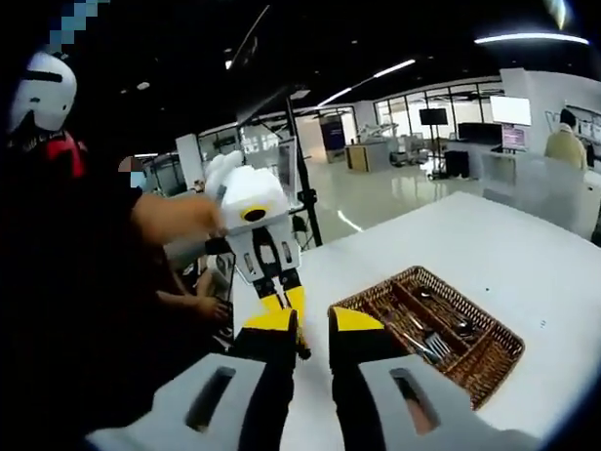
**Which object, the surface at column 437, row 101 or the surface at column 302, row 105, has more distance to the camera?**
The surface at column 302, row 105

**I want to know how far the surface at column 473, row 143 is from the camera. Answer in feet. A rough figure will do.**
9 ft

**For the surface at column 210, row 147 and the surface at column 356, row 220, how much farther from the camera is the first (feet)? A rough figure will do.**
9 ft

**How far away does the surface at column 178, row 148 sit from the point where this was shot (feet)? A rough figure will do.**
17 ft

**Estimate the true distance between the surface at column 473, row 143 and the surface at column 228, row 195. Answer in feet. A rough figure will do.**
15 ft

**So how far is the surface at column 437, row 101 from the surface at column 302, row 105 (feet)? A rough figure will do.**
13 ft

